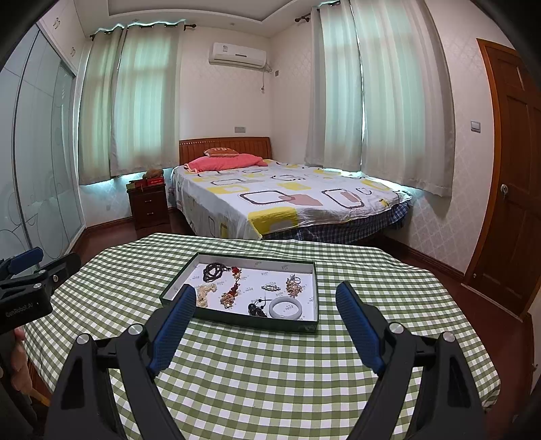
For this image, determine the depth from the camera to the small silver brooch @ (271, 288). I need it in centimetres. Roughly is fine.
48 centimetres
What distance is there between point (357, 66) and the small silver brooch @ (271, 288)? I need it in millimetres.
2128 millimetres
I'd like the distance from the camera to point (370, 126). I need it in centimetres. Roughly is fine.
151 centimetres
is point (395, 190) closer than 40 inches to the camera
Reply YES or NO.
NO
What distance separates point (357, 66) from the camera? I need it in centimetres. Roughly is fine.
136 centimetres
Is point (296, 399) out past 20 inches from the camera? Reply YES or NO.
NO
